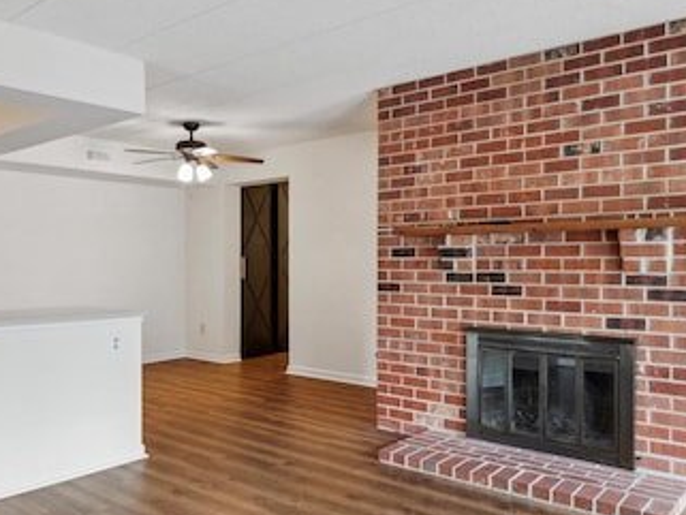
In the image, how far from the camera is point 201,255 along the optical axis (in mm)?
7699

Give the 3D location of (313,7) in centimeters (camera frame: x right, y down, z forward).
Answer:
(-16, -122, 303)

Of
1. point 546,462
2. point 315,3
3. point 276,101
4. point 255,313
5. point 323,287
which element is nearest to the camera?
point 315,3

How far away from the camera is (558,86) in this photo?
12.5 feet

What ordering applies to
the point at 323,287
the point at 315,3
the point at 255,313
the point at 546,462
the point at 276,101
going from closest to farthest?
the point at 315,3 < the point at 546,462 < the point at 276,101 < the point at 323,287 < the point at 255,313

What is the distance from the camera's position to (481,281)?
13.4ft

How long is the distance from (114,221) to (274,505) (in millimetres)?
4779

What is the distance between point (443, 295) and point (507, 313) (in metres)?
0.45

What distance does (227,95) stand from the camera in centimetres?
453

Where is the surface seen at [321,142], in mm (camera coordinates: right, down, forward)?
(-247, -1190, 6436)

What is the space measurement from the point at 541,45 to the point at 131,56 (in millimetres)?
2400

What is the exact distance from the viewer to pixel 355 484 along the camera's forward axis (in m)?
3.45

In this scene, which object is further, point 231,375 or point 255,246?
point 255,246

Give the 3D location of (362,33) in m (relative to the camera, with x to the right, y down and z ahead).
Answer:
(0.09, -1.22, 3.41)

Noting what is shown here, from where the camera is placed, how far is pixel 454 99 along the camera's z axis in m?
4.22

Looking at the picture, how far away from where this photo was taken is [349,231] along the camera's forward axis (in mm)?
6269

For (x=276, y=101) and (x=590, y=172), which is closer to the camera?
(x=590, y=172)

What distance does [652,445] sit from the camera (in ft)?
11.5

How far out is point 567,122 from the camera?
12.4 feet

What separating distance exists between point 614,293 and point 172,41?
282 centimetres

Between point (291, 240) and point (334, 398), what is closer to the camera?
point (334, 398)

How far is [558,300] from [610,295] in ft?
0.91

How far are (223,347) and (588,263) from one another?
479cm
